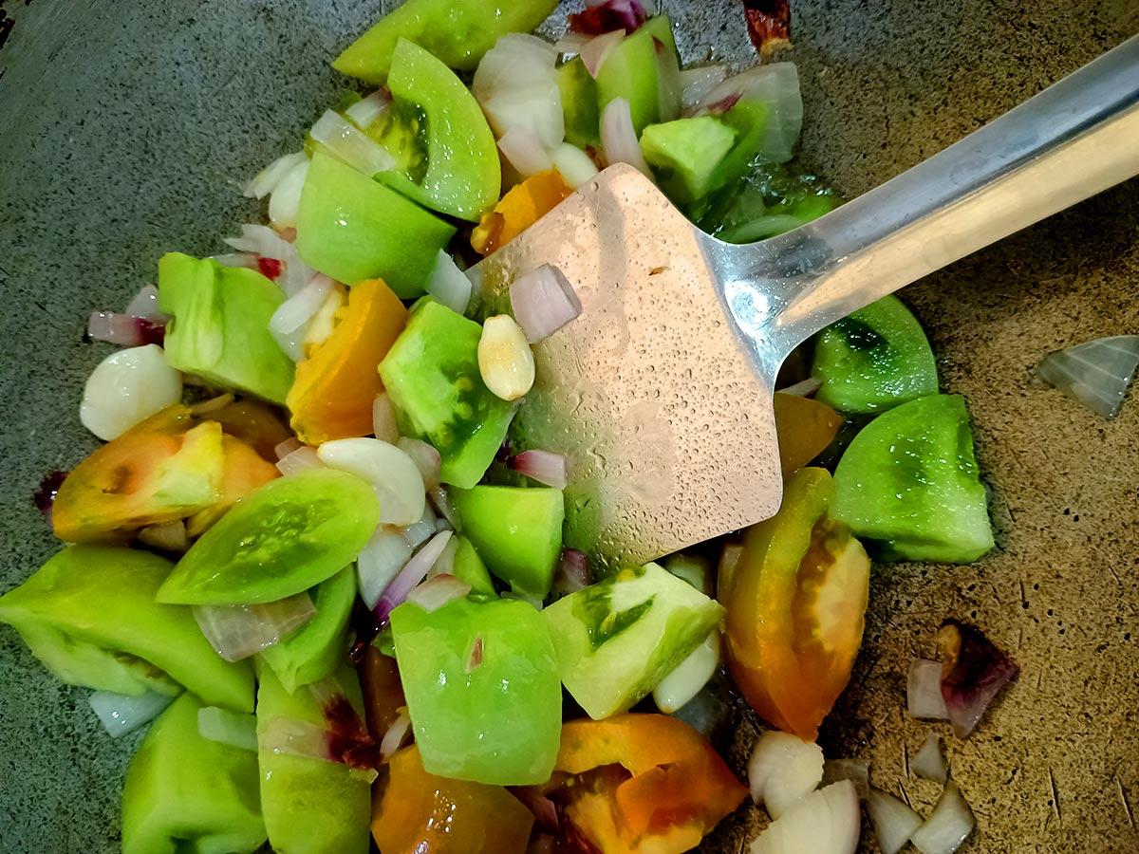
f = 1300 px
### For this image, determine the depth of the white onion piece @ (x=252, y=624). Use centimeters. Reply in plain English.
The estimated depth of the white onion piece @ (x=252, y=624) from the camera is 26.7 cm.

### For this image, determine the depth of the orange tomato wedge @ (x=346, y=366). Use centimeters. Reply in plain English.
The estimated depth of the orange tomato wedge @ (x=346, y=366) from the camera is 27.7 cm.

### For this image, determine the depth of the green tomato wedge @ (x=277, y=542). Use centimeters. Reply in plain English.
The estimated depth of the green tomato wedge @ (x=277, y=542) from the camera is 26.3 cm.

### For this image, determine the depth of the peeled garlic clove @ (x=127, y=391). Use centimeters. Reply in plain English.
The estimated depth of the peeled garlic clove @ (x=127, y=391) from the camera is 29.3 cm.

### For this image, determine the depth of the spatula blade. Use centimeters. Reply in plain English.
The estimated depth of the spatula blade from the camera is 28.0 cm.

